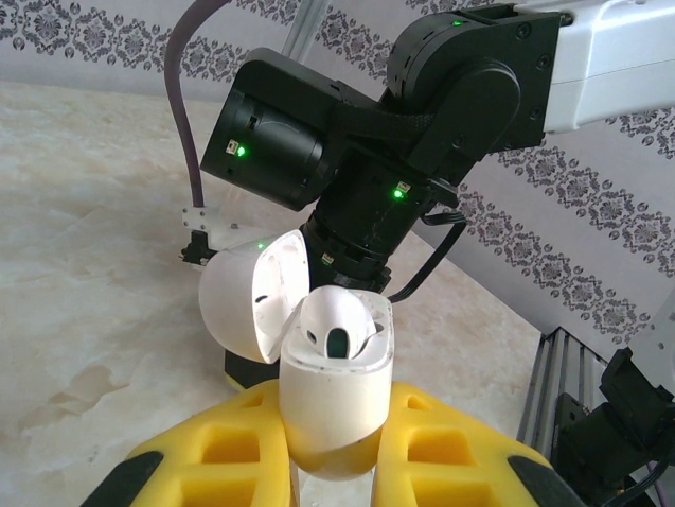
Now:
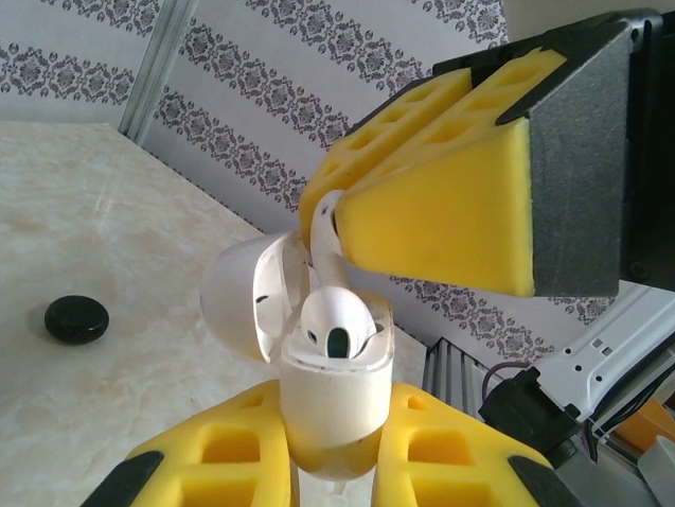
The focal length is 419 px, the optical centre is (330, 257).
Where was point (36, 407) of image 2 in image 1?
[196, 308]
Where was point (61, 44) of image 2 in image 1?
[222, 32]
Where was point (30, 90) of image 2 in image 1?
[195, 73]
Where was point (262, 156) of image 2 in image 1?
hidden
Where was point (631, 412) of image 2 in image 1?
out of view
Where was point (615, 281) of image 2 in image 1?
moved
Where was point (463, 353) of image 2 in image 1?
[583, 347]
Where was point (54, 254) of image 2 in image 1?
[209, 200]
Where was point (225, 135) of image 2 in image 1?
hidden
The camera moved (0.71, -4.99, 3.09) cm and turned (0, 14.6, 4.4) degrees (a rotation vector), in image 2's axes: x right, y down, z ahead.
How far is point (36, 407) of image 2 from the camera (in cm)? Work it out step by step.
In image 1: (196, 308)
Lens distortion: small
With the camera's turn undone = (196, 308) rotated by (0, -14.6, -4.4) degrees = (70, 330)
Disparity in y = 330 - 407 = -77 px
Pixels from centre = 330 - 257 = 73 px
Depth = (focal length × move down - pixels from centre × move ahead) / disparity = (419 × (-4.99) - 73 × 3.09) / (-77) = (-2090.81 - 225.57) / (-77) = -2316.38 / (-77) = 30.1 cm
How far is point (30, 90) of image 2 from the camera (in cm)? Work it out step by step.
In image 1: (195, 73)
Lens distortion: small
With the camera's turn undone = (195, 73) rotated by (0, -14.6, -4.4) degrees = (47, 65)
Disparity in y = 65 - 90 = -25 px
Pixels from centre = 65 - 257 = -192 px
Depth = (focal length × move down - pixels from centre × move ahead) / disparity = (419 × (-4.99) - (-192) × 3.09) / (-25) = (-2090.81 - (-593.28)) / (-25) = -1497.53 / (-25) = 59.9 cm
